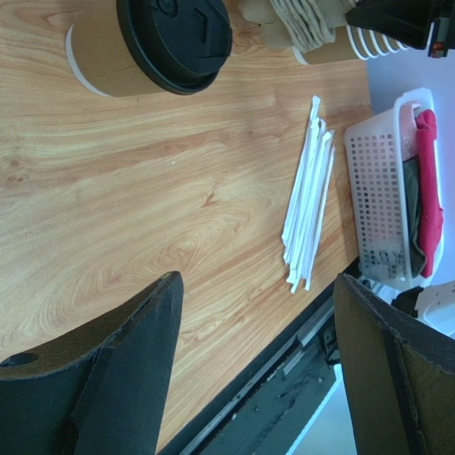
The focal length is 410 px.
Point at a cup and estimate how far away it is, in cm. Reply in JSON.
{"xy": [148, 46], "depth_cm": 25.4}
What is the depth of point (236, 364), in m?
0.47
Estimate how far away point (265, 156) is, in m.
0.52
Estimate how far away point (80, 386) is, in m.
0.07
